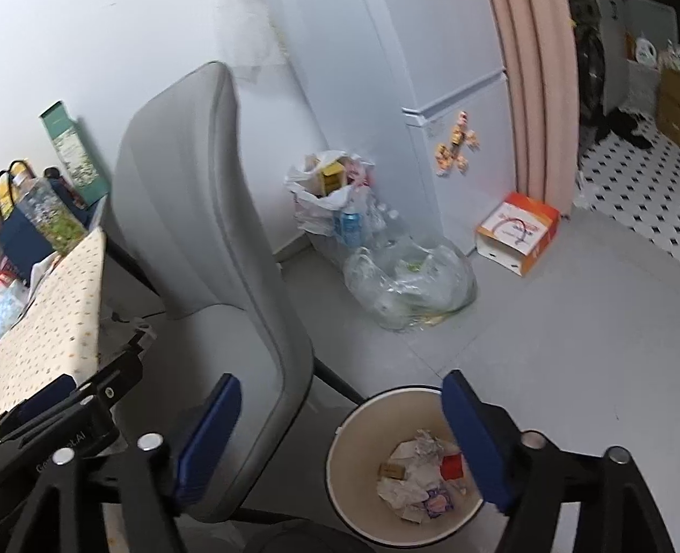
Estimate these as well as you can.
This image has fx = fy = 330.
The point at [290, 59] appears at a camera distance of 36.7 in.
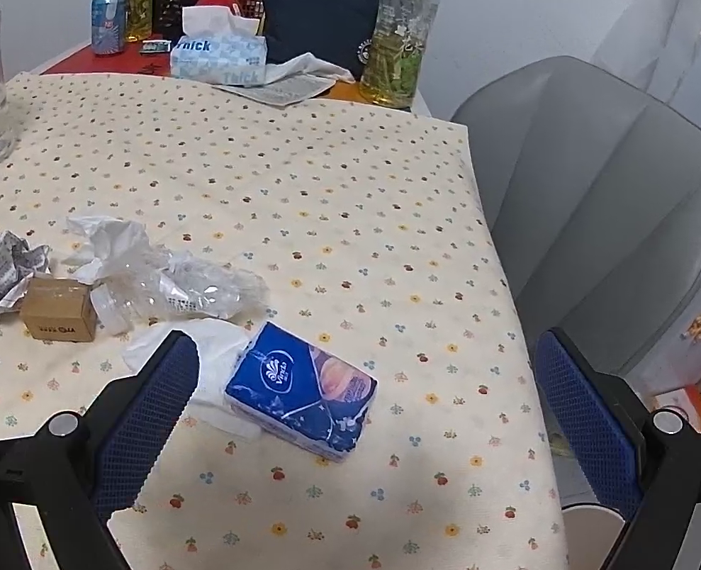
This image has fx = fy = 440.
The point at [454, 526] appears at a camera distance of 8.3 in.
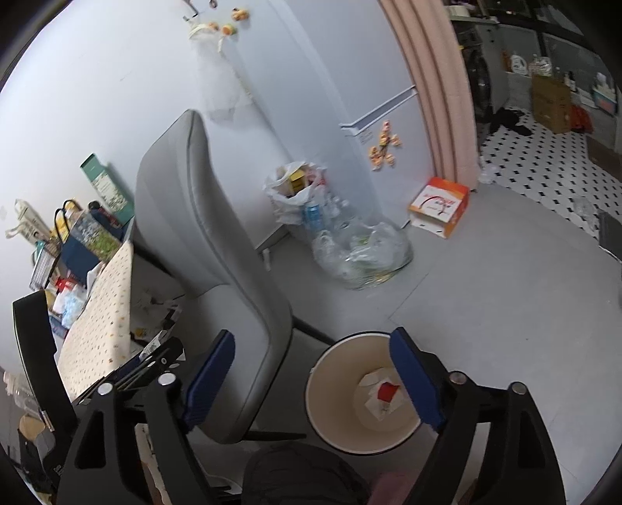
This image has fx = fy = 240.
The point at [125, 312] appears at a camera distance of 13.5 in.
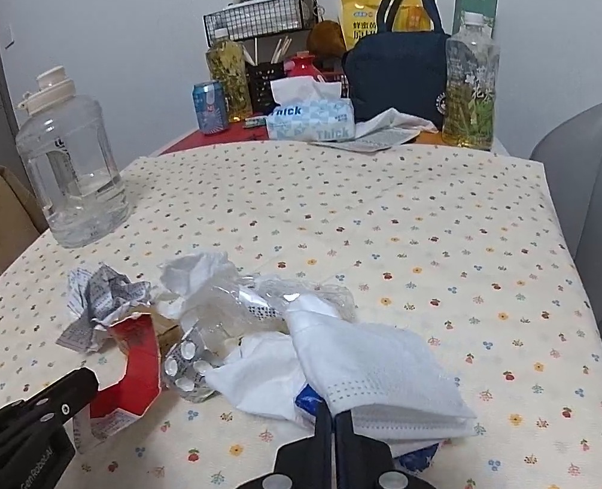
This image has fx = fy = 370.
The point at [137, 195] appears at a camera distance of 20.6 in.
